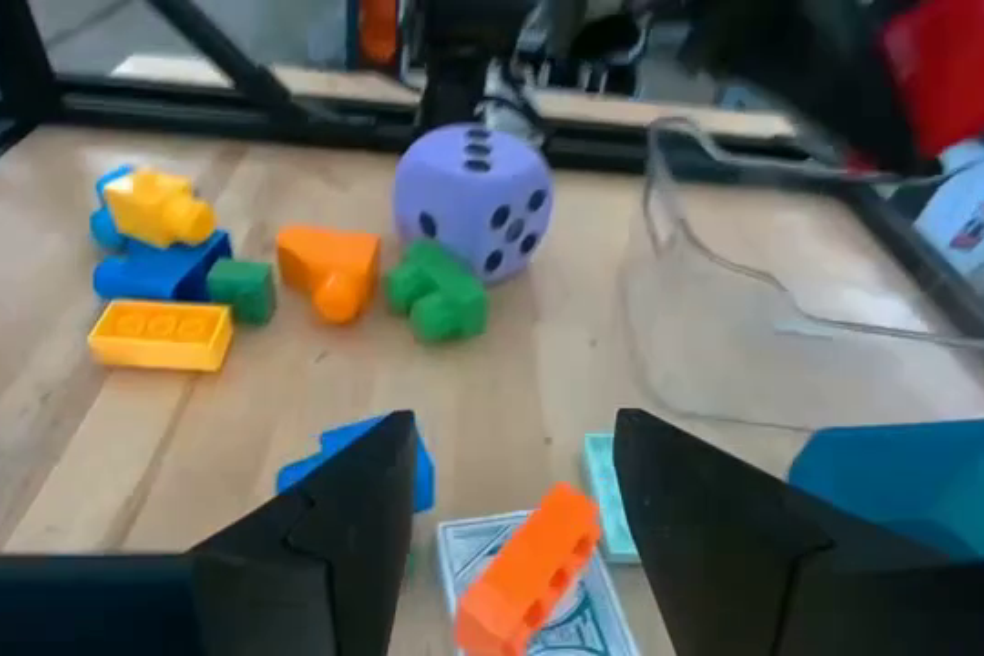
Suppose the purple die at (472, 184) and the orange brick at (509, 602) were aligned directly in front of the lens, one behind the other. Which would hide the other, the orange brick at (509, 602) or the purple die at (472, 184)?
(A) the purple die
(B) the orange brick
B
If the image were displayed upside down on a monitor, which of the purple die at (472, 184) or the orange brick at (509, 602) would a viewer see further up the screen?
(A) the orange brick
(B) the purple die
A
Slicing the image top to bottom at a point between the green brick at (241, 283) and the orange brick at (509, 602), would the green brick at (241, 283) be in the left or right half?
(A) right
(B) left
B
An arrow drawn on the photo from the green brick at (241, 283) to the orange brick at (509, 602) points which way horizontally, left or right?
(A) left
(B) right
B
